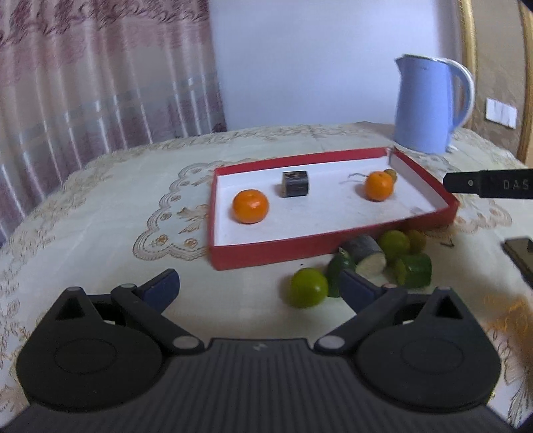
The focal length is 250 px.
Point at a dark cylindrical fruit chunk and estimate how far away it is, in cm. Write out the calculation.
Position in the image: (295, 182)
Edges: (281, 185), (308, 183)
Span in the image = √((308 - 281)² + (185 - 183)²) = 27 px
True span ≈ 3.6 cm
Distance = focal length · true span / span in the image = 250 · 3.6 / 27 = 33.3 cm
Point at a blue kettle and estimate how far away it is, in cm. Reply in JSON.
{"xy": [426, 119], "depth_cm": 43.3}
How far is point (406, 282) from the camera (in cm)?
18.5
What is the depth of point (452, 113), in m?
0.41
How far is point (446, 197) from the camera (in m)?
0.27
